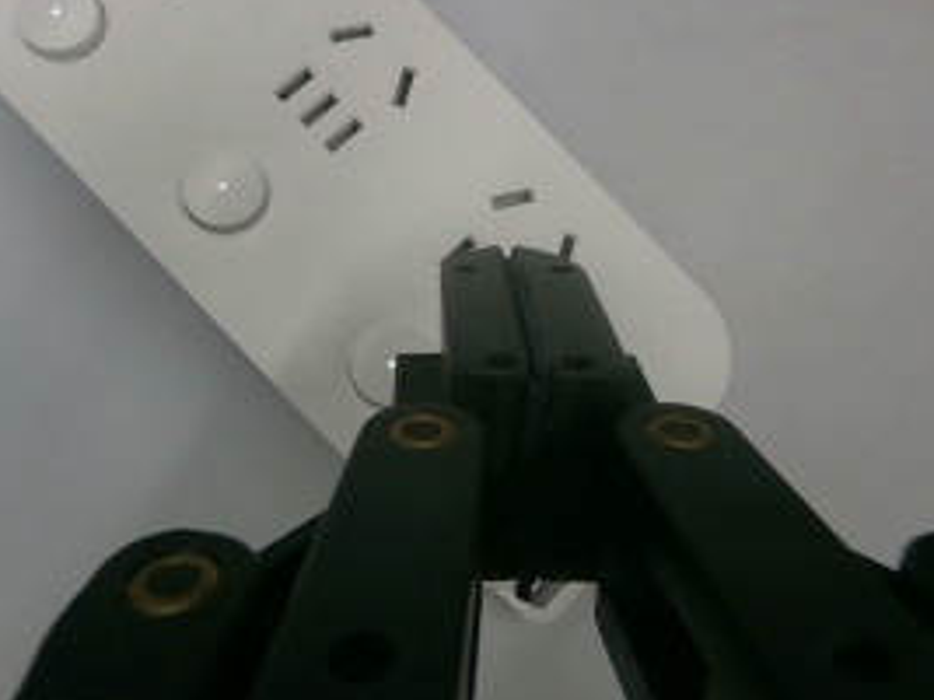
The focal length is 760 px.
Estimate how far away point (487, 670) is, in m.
0.16
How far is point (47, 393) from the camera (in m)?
0.15
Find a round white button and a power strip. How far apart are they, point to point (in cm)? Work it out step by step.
Round white button: pixel (61, 12), depth ≈ 13.1 cm
Power strip: pixel (302, 145), depth ≈ 13.5 cm
Gap across the image ≈ 4.7 cm
Depth gap = 13.5 − 13.1 = 0.4 cm
Distance = √(gap across the image² + depth gap²) = √(4.7² + 0.4²) = 4.7 cm
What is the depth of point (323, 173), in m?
0.13
